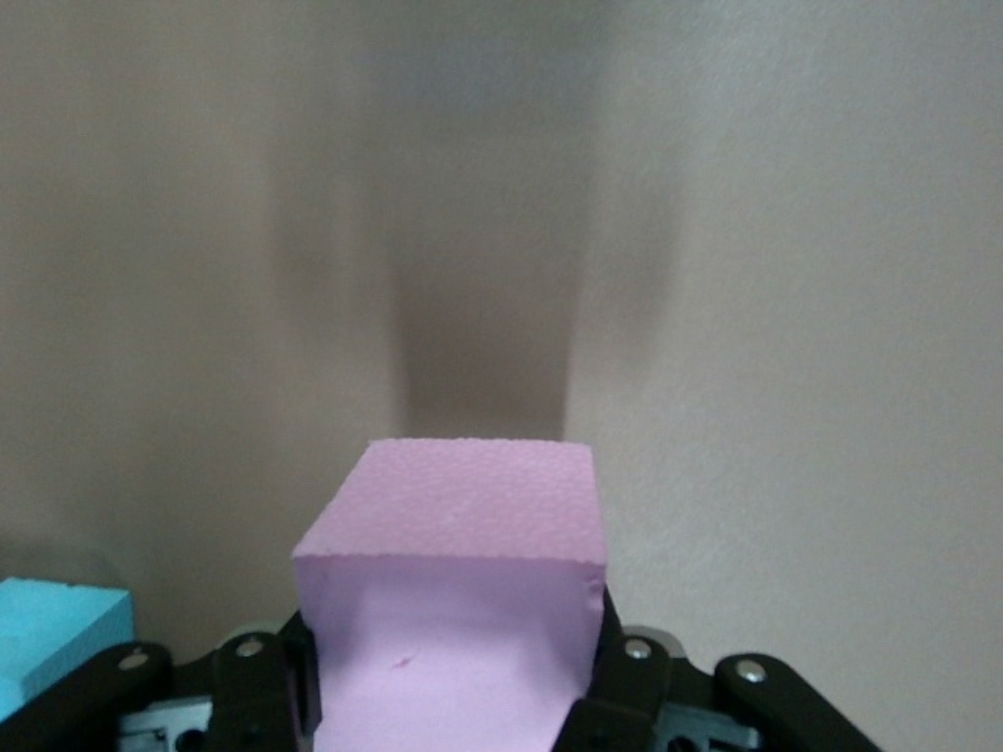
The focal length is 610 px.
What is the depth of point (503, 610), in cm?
12.3
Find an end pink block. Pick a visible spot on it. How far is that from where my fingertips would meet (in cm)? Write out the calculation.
Where the fingertips would meet: pixel (468, 612), depth ≈ 16.4 cm
End pink block: pixel (450, 567), depth ≈ 12.1 cm
Ahead = object depth - fingertip depth = 12.1 - 16.4 = -4.3 cm
Right of the fingertips ≈ -0.1 cm
Down from the fingertips ≈ -2.5 cm
Distance = sqrt(ahead^2 + right^2 + down^2) = sqrt((-4.3)^2 + (-0.1)^2 + (-2.5)^2) = 5.0 cm
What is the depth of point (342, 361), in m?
0.24
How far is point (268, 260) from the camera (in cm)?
23.4
